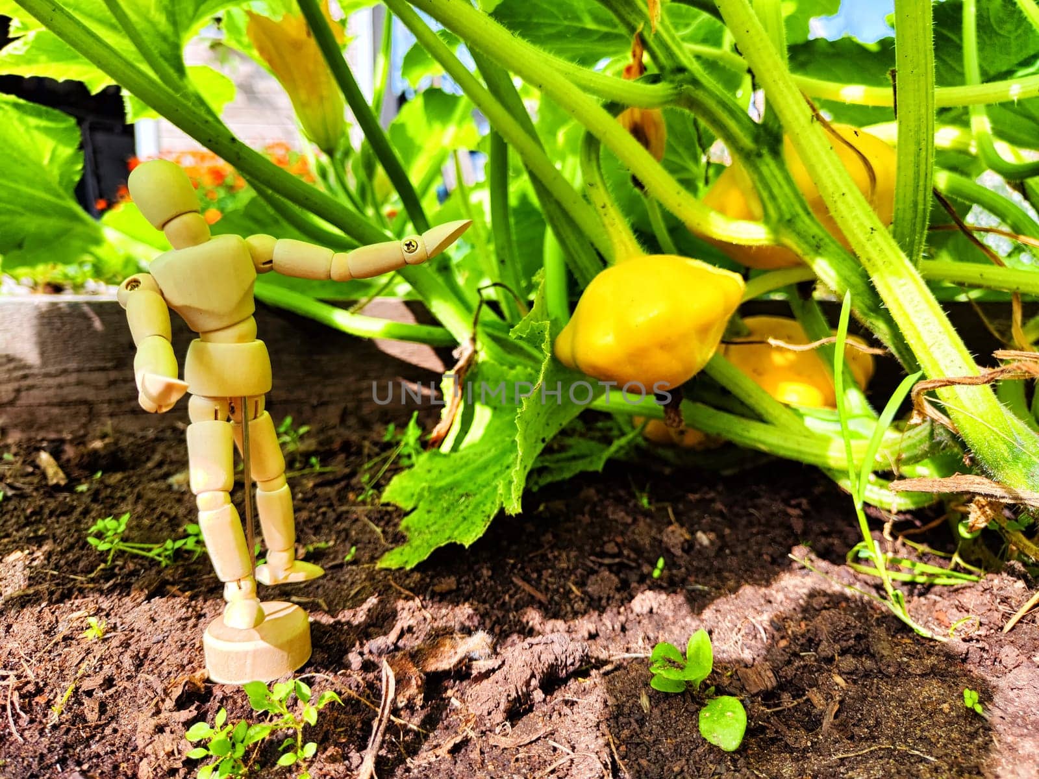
Across, is the wooden mannequin located at (235,401) bigger than 0.07 meters? Write 1 for yes and 0 for no. Answer: 1
Can you estimate how long the yellow squash fruit located at (749,204) is (metres)? Answer: 0.089
How long would the wooden mannequin located at (235,401) be if I held it up to a ruler (metres)? Answer: 0.185
Now find how far the wooden mannequin located at (235,401) is from the yellow squash fruit located at (749,204). (in metres) Answer: 0.233
